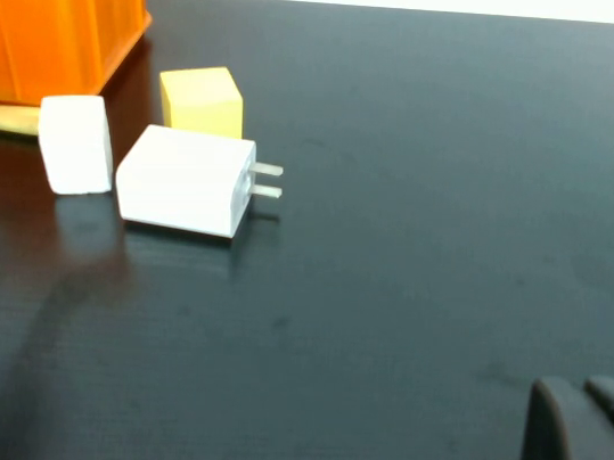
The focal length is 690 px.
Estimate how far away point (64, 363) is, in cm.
26.5
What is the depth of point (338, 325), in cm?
29.2
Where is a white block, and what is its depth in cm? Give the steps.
Pixel: (73, 120)
Opposite edges: (72, 96), (78, 193)
Apparent span = √((78 − 72)² + (193 − 96)²) = 97 px
True span ≈ 5.0 cm
Distance = focal length × true span ÷ apparent span = 690 × 5.0 ÷ 97 = 35.6 cm
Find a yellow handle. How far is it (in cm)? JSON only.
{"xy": [21, 120], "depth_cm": 39.1}
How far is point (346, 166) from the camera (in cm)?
39.0
